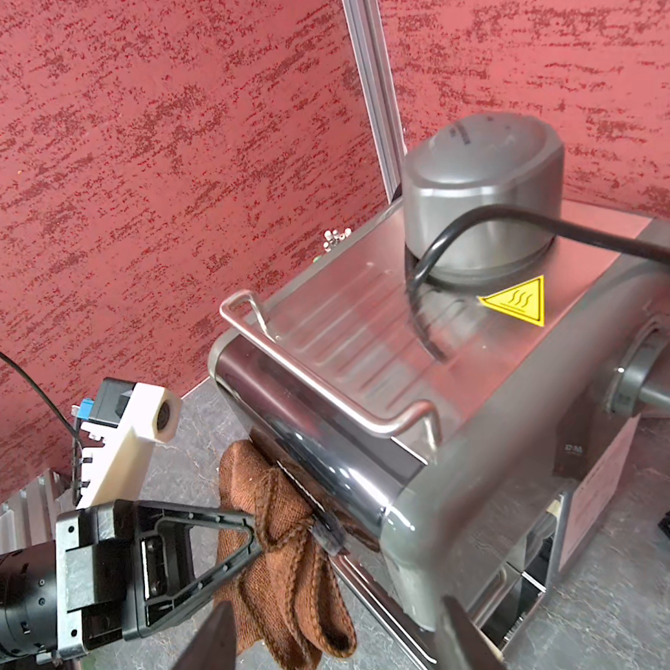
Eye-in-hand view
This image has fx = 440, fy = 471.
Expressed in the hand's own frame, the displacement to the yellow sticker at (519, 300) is 84 millimetres right, 31 millimetres up and 127 millimetres forward.
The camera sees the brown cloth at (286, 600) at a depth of 230 millimetres.
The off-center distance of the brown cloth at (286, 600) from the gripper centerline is 23 millimetres left.
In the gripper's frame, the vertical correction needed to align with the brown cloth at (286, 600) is 111 millimetres down.
